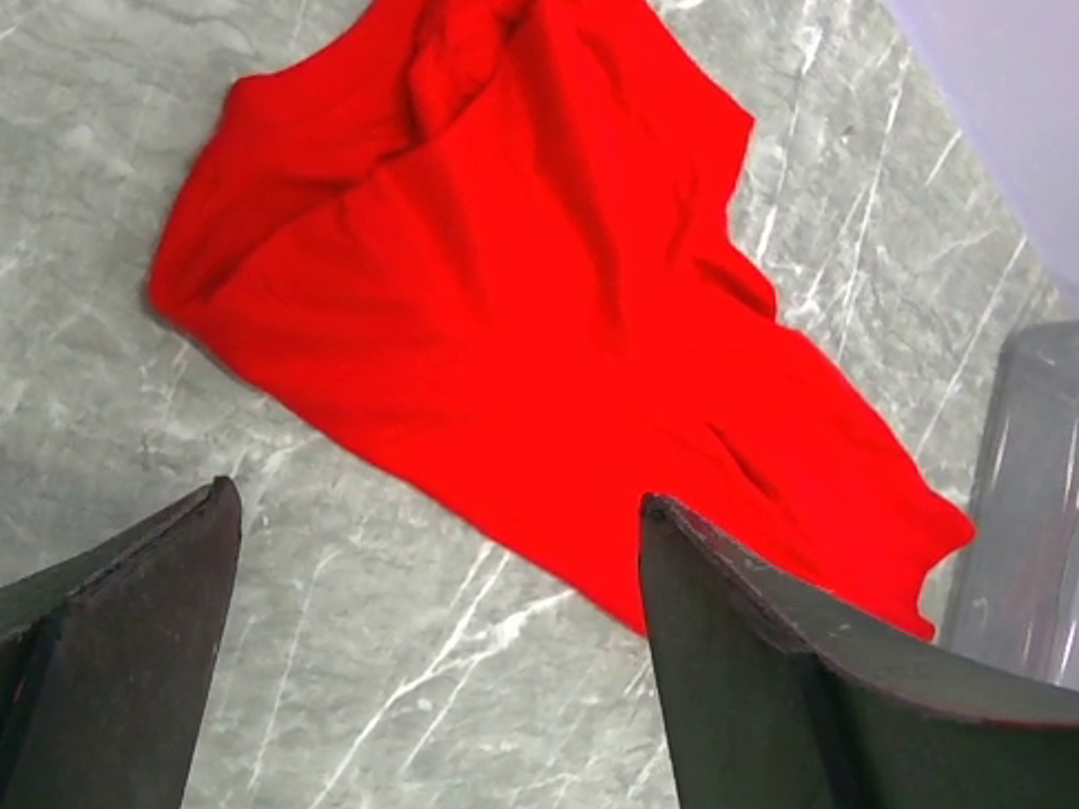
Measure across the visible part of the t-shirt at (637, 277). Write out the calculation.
Real size ≈ 24.2 cm
Endpoints: (472, 523), (748, 114)
Apparent size = √((748 - 472)² + (523 - 114)²) = 493 px
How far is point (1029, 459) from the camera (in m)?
0.686
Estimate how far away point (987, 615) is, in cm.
69.0
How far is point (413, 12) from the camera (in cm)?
33.3
